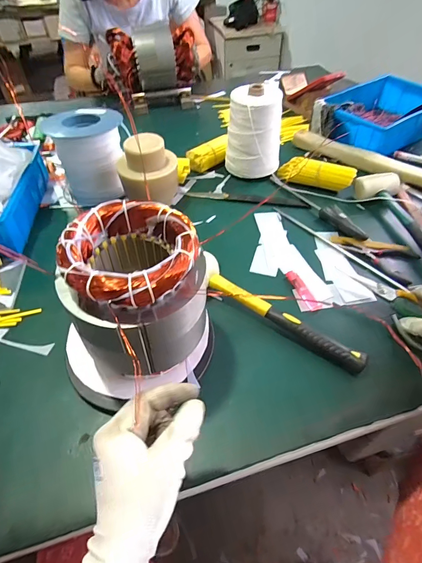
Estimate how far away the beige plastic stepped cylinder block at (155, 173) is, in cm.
63.0
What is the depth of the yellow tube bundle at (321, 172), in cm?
69.5
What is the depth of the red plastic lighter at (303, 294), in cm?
52.4
